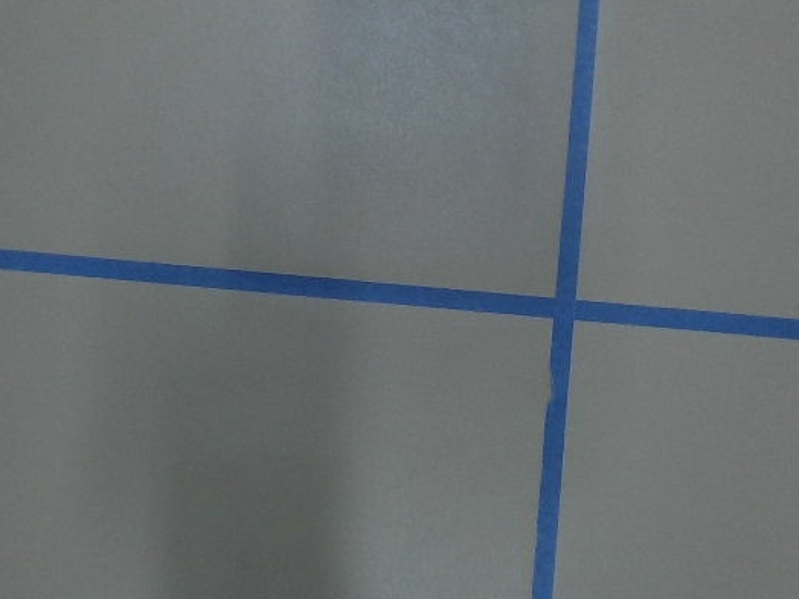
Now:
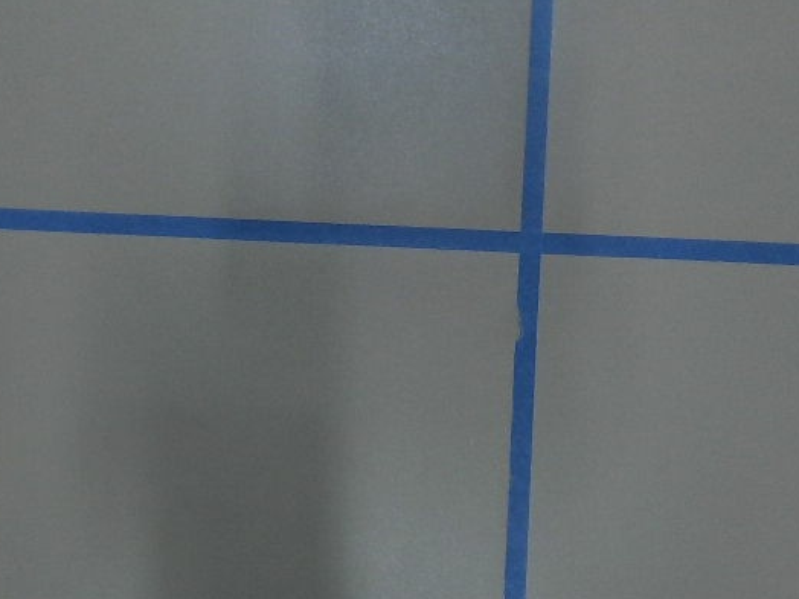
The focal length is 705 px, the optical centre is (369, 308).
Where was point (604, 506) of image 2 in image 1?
[628, 568]
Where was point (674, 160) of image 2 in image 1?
[704, 236]
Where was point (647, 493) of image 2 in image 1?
[669, 556]
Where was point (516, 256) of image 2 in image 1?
[549, 321]
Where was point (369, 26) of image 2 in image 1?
[418, 97]
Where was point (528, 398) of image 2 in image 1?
[557, 459]
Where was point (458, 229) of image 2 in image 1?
[495, 293]
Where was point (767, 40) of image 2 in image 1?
[796, 125]
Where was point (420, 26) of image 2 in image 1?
[465, 99]
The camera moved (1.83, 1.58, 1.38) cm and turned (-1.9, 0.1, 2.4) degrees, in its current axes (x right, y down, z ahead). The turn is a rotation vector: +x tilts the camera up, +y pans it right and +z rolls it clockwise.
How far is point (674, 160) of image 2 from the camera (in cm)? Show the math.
Same point in image 1: (704, 236)
Lens distortion: small
Without the rotation = (704, 236) rotated by (1.9, -0.1, -2.4) degrees = (700, 198)
Parallax in y = 198 - 160 = 38 px
Pixels from centre = 198 - 308 = -110 px
Depth = (focal length * move down - pixels from centre * move ahead) / parallax = (705 * 1.58 - (-110) * 1.38) / 38 = (1113.9 - (-151.8)) / 38 = 1265.7 / 38 = 33.3 cm
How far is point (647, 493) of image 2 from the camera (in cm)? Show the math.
Same point in image 1: (669, 556)
Lens distortion: small
Without the rotation = (669, 556) rotated by (1.9, -0.1, -2.4) degrees = (674, 517)
Parallax in x = 674 - 647 = 27 px
Pixels from centre = 674 - 369 = 305 px
Depth = (focal length * move right - pixels from centre * move ahead) / parallax = (705 * 1.83 - 305 * 1.38) / 27 = (1290.15 - 420.9) / 27 = 869.25 / 27 = 32.2 cm
